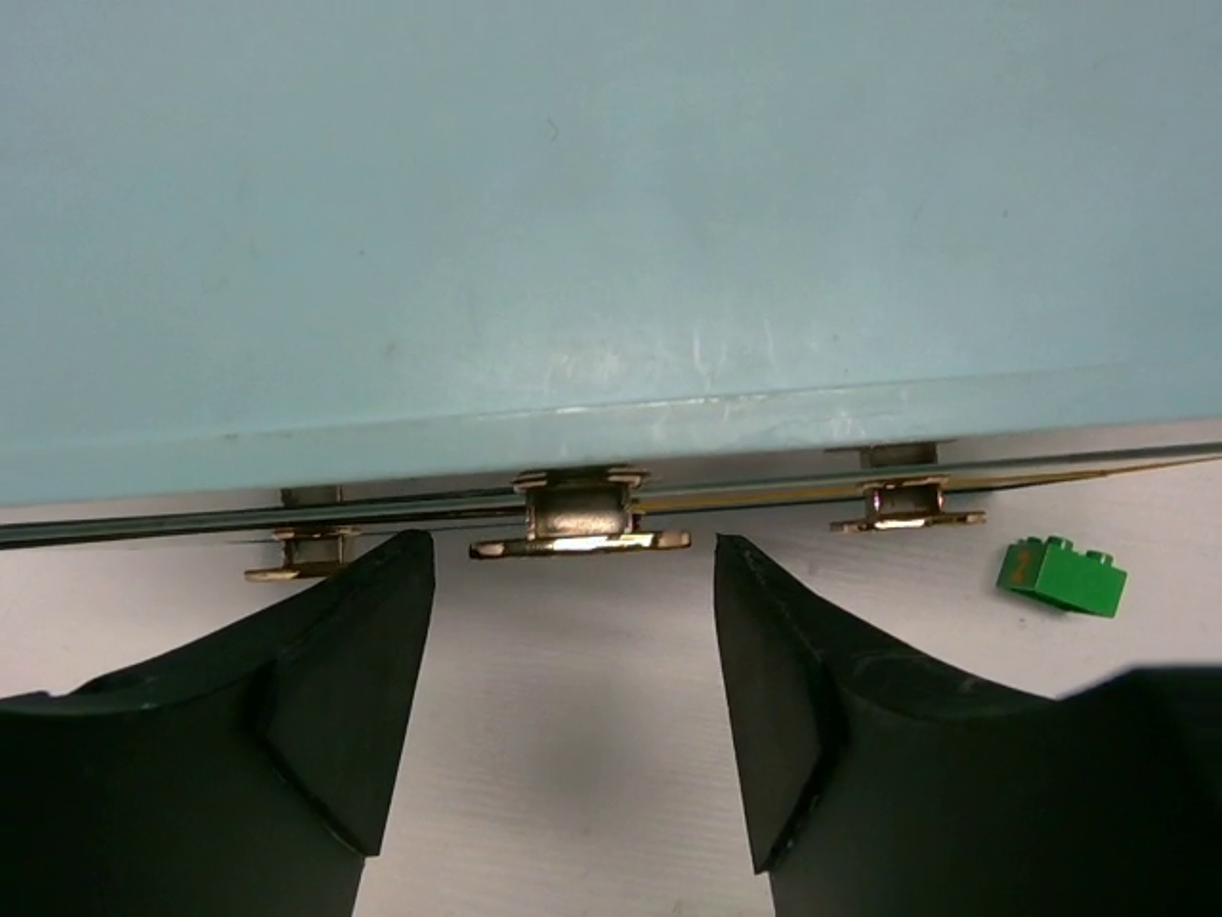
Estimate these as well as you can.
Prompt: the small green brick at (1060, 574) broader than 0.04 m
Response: no

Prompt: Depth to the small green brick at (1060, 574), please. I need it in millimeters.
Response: roughly 287 mm

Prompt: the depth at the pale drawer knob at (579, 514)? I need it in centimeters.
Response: roughly 13.1 cm

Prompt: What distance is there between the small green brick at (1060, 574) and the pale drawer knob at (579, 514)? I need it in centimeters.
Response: roughly 24.2 cm

